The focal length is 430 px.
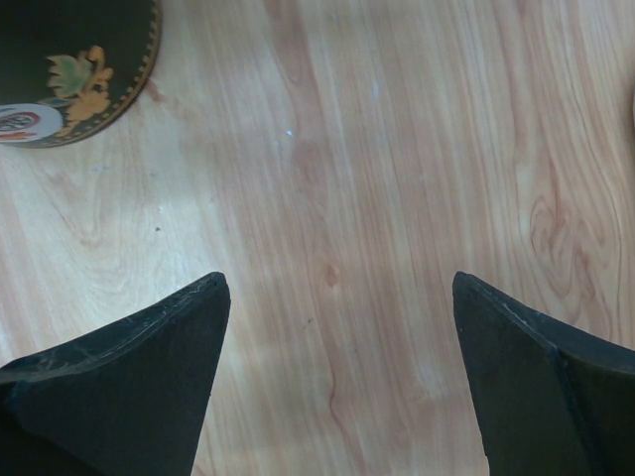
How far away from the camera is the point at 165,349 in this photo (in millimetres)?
103

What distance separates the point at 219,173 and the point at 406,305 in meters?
0.098

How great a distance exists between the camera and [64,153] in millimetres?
179

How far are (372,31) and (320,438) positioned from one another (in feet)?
0.586

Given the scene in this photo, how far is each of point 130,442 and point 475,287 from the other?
0.099 meters

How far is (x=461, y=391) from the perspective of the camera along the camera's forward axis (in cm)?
19.0

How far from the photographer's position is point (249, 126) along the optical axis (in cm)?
17.8

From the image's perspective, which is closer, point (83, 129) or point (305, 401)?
point (83, 129)

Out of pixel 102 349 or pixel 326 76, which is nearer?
pixel 102 349

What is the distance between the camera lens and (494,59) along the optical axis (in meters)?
0.174

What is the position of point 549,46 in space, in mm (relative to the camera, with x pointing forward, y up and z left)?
(173, 82, -99)

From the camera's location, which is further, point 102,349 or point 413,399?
point 413,399

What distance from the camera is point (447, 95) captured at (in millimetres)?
176

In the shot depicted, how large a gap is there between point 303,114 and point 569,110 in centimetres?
11.5

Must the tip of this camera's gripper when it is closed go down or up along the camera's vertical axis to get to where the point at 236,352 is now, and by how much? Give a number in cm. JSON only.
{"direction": "down", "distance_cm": 3.3}

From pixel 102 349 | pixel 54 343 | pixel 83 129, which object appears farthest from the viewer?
pixel 54 343

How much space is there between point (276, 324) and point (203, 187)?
0.066m

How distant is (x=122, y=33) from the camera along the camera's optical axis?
0.147 meters

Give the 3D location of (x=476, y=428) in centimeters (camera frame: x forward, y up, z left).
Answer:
(19.3, -8.9, -7.4)

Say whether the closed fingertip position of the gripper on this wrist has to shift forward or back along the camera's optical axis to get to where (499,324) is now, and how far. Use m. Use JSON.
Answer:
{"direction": "back", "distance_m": 0.044}

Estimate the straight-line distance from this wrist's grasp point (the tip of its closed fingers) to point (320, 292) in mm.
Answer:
37

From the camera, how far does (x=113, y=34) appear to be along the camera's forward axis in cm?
14.2

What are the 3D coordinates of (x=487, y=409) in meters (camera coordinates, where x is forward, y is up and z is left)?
(0.114, -0.047, -0.047)

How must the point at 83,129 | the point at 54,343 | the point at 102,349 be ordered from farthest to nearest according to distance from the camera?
the point at 54,343 > the point at 83,129 > the point at 102,349

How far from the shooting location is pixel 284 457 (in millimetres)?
194

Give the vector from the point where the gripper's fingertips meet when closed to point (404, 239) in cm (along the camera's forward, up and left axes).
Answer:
(3.3, 1.6, -3.5)

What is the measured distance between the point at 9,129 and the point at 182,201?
0.203 ft
